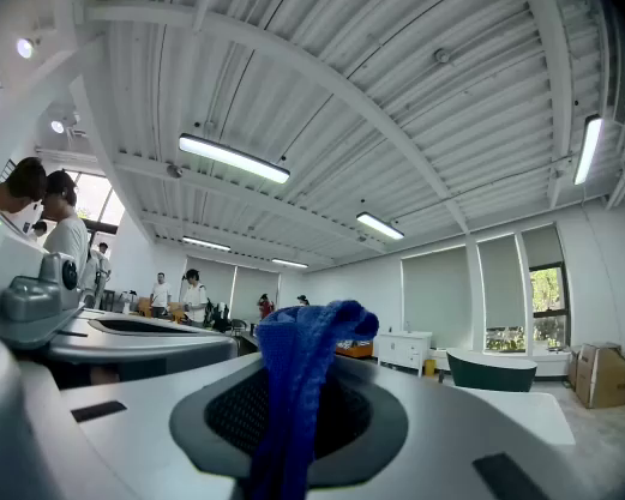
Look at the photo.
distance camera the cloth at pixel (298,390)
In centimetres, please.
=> 6.7
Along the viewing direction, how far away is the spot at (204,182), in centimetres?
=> 220.4
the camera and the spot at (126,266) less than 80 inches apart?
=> no
